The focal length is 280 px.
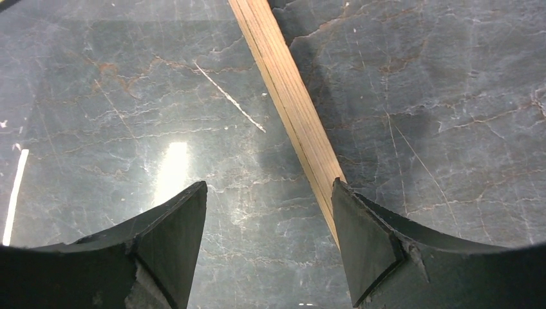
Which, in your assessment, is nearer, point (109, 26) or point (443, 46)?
point (443, 46)

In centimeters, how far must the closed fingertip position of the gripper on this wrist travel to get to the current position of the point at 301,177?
3.7

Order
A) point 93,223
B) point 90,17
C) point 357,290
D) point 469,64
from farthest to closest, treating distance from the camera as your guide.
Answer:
point 93,223 > point 90,17 > point 469,64 > point 357,290

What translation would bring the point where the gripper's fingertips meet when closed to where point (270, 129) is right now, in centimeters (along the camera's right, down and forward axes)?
(0.1, -3.4, 3.1)

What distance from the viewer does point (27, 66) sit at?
0.233 meters

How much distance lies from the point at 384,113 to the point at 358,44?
4.2 cm

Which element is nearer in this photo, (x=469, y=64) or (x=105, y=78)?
(x=469, y=64)

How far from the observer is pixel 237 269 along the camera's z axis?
0.208 meters

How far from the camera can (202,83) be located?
0.188 metres

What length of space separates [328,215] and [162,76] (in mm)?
148

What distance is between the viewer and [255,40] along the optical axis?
159mm

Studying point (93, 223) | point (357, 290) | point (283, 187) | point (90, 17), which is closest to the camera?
point (357, 290)

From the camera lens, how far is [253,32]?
159 mm

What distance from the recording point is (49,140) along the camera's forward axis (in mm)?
242

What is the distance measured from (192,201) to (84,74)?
0.562 ft

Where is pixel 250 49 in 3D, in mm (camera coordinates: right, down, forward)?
(-13, -63, 166)

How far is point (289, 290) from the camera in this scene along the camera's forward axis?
199 millimetres

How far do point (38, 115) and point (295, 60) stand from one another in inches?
9.10

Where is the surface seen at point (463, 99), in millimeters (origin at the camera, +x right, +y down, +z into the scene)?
(102, -30, 146)

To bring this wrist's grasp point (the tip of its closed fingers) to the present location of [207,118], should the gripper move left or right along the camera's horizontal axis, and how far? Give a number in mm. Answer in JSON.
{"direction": "left", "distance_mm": 43}

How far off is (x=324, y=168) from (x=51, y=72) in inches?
9.21

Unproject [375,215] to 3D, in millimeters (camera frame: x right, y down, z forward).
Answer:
(35, 20, 94)

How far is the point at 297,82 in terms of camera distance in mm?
158

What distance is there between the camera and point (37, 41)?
225 millimetres

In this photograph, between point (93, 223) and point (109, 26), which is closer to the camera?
point (109, 26)

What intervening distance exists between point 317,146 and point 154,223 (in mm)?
100

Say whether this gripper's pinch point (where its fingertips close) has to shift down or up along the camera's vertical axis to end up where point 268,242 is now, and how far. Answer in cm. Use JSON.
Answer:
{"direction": "down", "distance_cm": 4.5}
